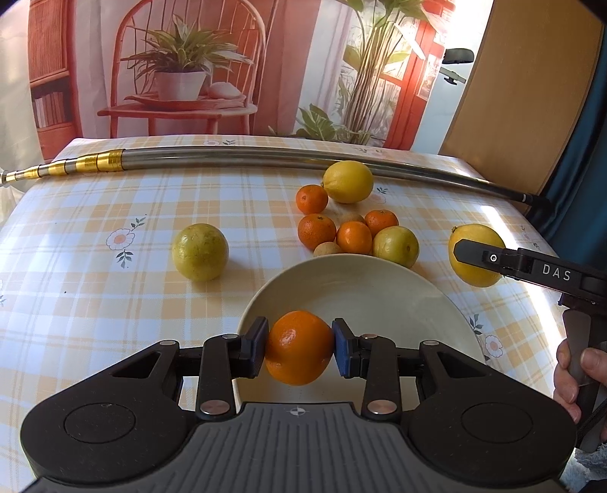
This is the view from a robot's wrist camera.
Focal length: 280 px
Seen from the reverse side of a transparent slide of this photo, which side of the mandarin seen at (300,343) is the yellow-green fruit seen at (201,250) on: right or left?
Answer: right
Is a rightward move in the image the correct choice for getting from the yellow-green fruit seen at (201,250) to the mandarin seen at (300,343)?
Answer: yes
